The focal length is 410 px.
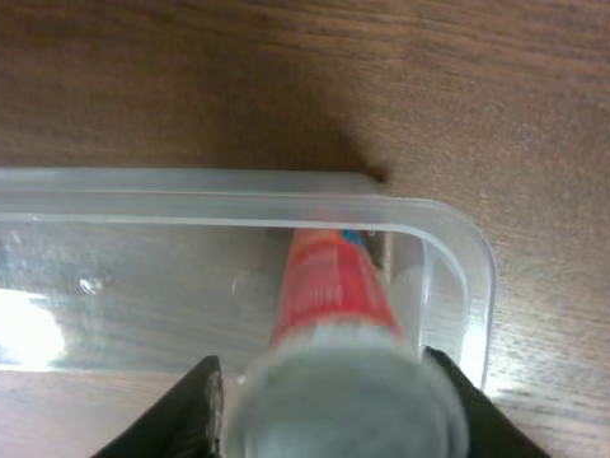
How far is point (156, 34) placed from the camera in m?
0.176

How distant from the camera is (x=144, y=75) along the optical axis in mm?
181

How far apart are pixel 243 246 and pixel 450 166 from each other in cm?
10.3

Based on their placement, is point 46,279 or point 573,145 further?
point 46,279

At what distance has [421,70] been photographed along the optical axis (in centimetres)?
17.3

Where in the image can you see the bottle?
(334,293)

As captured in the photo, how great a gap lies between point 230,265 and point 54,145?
0.330 feet

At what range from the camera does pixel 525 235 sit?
19.1 cm

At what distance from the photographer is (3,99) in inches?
7.43

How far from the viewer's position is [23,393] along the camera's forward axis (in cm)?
23.9

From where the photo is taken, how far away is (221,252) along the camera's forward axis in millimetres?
203

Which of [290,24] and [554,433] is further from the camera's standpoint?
[554,433]

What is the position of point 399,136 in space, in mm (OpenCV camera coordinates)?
(42, -41, 182)

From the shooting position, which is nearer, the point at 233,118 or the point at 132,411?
the point at 233,118

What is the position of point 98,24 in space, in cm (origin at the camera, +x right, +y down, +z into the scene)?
(-8.9, -8.8, 17.6)

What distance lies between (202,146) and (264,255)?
0.059 meters

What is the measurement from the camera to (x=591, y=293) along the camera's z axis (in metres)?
0.197

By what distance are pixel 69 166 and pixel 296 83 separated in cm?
11.5
